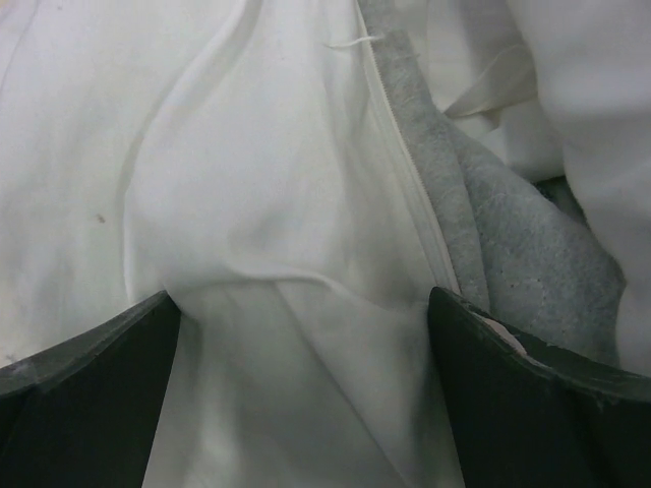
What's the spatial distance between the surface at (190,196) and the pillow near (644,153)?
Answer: 4.6 inches
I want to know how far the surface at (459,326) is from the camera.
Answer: 4.7 inches
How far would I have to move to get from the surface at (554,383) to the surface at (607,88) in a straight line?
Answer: 2.7 inches
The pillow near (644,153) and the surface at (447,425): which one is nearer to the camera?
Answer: the pillow near (644,153)
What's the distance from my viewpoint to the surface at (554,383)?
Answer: 3.0 inches
